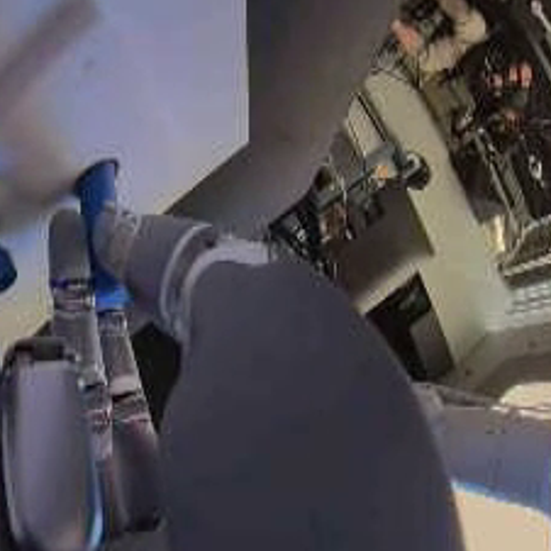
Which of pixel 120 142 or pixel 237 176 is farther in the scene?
pixel 237 176

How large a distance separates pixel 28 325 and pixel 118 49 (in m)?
0.180

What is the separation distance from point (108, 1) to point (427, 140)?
3.330 m

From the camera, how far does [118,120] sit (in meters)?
0.106

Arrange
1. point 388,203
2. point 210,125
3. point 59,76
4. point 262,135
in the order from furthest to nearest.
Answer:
point 388,203
point 262,135
point 210,125
point 59,76

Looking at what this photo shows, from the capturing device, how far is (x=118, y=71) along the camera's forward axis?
0.088m

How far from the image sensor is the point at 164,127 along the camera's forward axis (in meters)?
0.133

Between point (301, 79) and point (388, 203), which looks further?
point (388, 203)

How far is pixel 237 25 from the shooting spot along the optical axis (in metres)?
0.114

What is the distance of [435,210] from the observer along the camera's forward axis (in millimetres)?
2899

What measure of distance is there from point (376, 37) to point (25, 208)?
0.792ft

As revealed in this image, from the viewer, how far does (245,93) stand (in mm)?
164

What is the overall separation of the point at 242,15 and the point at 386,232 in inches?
61.97

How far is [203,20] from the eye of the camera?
0.098m

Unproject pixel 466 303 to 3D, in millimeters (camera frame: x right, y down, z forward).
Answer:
(1808, 152, 2900)

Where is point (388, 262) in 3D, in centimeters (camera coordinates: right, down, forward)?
(54.7, -6.0, 157.6)

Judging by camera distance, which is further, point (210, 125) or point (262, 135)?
point (262, 135)

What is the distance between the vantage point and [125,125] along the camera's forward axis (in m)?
0.111

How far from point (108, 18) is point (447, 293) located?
129.81 inches

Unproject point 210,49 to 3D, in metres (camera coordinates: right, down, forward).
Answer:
(-0.020, -0.068, 0.113)

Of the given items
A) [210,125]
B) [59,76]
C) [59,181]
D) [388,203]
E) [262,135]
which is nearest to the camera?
[59,76]

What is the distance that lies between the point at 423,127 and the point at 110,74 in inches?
131.15

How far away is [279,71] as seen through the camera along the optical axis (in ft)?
0.573
